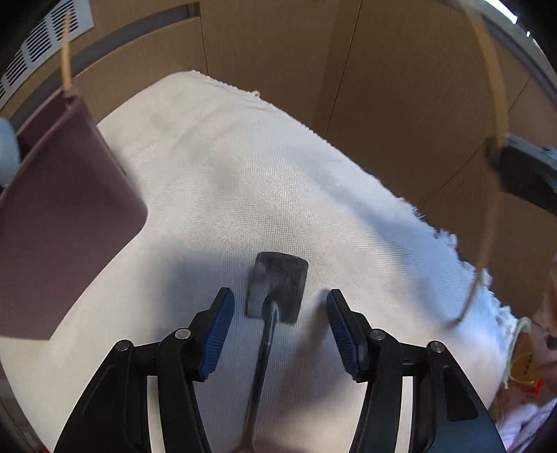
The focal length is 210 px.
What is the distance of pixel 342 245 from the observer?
143 millimetres

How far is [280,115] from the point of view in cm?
19.1

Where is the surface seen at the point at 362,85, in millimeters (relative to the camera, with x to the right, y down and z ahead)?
(241, -432, 470)

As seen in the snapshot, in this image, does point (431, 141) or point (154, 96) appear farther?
point (431, 141)

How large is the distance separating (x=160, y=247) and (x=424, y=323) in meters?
0.21

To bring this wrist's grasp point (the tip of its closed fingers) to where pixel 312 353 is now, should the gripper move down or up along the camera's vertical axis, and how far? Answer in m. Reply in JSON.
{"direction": "down", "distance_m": 0.039}

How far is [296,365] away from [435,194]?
70.0cm

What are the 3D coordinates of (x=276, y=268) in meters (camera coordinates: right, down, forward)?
(-0.001, 0.020, 0.133)

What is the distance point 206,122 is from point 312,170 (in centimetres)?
11.3

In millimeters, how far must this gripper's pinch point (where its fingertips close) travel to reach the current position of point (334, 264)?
41

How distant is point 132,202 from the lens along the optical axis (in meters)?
0.13

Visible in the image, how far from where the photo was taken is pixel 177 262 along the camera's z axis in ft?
0.44

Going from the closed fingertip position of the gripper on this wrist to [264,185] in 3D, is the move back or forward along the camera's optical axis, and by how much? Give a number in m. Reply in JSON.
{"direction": "forward", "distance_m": 0.025}

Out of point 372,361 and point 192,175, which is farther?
point 192,175

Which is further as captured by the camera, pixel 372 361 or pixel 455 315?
pixel 455 315

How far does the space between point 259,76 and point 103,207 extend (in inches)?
17.03

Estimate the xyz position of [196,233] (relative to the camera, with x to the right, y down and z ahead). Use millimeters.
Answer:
(-57, -2, 143)

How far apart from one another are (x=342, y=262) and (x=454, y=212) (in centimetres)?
67.3

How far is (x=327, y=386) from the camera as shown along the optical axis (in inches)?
4.38

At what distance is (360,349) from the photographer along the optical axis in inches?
2.88

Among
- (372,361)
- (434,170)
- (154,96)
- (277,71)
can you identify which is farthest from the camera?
(434,170)

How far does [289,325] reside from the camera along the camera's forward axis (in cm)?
12.5

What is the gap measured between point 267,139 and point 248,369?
175 millimetres

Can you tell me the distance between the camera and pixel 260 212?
0.15 m

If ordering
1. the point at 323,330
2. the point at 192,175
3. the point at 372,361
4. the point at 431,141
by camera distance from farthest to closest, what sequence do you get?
1. the point at 431,141
2. the point at 192,175
3. the point at 323,330
4. the point at 372,361

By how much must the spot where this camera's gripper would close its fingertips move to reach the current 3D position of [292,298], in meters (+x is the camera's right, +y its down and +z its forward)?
(0.009, 0.004, -0.003)

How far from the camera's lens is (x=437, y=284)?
0.453 ft
